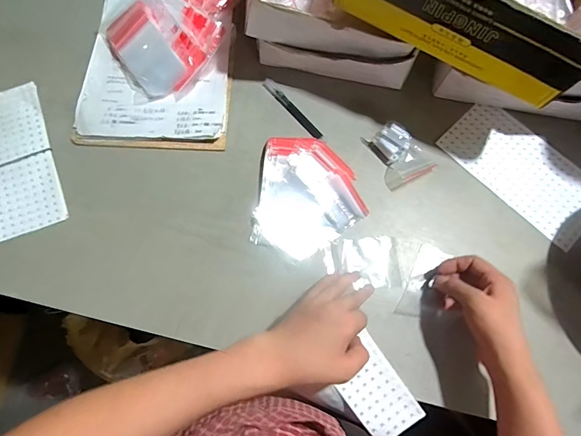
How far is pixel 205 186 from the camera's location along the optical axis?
51.6 centimetres

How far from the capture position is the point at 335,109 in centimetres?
56.2

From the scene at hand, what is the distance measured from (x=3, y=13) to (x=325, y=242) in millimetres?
654

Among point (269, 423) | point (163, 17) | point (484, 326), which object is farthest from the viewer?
point (163, 17)

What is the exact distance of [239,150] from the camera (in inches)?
20.83

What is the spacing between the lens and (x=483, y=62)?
44.2cm

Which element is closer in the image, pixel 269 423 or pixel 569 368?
pixel 269 423

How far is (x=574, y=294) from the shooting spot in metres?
0.493

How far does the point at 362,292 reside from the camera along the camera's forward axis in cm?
46.3

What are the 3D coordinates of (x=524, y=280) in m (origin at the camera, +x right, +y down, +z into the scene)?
(0.306, 0.081, 0.478)

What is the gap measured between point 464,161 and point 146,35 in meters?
0.504

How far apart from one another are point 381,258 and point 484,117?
28.3 cm

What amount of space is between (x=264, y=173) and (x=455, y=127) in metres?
0.302

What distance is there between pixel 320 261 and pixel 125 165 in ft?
0.999

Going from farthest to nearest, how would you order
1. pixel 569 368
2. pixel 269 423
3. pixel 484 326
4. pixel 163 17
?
pixel 163 17
pixel 569 368
pixel 484 326
pixel 269 423

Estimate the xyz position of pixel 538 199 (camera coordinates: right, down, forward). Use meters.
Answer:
(0.357, -0.027, 0.525)

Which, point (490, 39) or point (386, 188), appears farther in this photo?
point (386, 188)

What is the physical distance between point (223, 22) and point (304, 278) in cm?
41.5

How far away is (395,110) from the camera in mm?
568

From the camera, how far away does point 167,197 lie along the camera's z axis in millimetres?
516

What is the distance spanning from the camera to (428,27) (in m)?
0.432

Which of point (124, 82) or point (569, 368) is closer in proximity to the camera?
point (569, 368)

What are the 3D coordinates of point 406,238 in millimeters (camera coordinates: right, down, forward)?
(159, 28, 499)
